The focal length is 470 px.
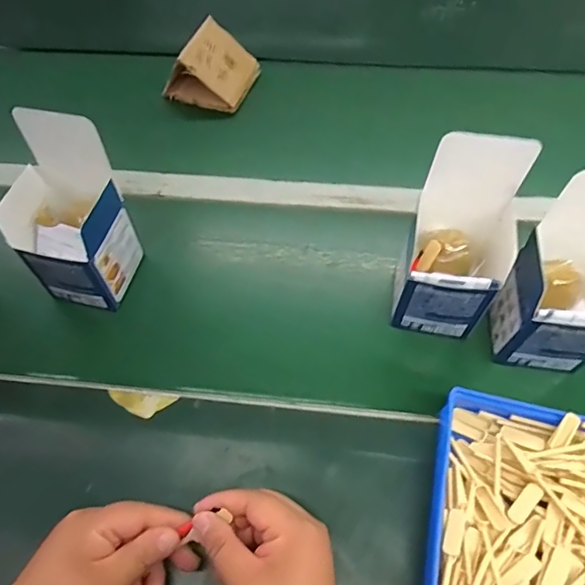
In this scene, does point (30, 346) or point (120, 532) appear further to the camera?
point (30, 346)

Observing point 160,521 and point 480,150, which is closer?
point 160,521

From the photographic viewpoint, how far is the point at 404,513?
403 millimetres

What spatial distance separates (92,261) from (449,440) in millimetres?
366

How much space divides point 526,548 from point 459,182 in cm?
30.2

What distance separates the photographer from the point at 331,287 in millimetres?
545

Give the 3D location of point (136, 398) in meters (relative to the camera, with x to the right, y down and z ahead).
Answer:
(-0.155, 0.106, 0.454)

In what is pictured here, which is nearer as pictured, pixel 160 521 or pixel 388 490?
pixel 160 521

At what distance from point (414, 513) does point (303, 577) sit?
0.462ft

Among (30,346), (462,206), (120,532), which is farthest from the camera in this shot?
(30,346)

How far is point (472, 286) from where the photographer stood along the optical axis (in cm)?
42.4

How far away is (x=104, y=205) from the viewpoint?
44.1 cm

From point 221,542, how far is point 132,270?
0.307 metres

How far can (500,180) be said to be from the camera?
0.415 m

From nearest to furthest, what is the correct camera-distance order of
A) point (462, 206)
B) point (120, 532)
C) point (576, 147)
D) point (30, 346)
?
1. point (120, 532)
2. point (462, 206)
3. point (30, 346)
4. point (576, 147)

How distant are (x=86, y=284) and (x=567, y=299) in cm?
45.9

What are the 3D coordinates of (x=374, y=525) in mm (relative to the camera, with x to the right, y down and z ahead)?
(70, 200, 397)

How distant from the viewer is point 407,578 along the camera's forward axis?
37.3cm

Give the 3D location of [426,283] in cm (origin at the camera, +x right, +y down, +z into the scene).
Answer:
(12.2, -0.8, 42.9)

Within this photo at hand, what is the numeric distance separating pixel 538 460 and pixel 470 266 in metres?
0.182

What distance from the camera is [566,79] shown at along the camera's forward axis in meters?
0.807

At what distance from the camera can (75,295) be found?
0.490 metres

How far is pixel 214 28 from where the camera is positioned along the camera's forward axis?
0.663 metres
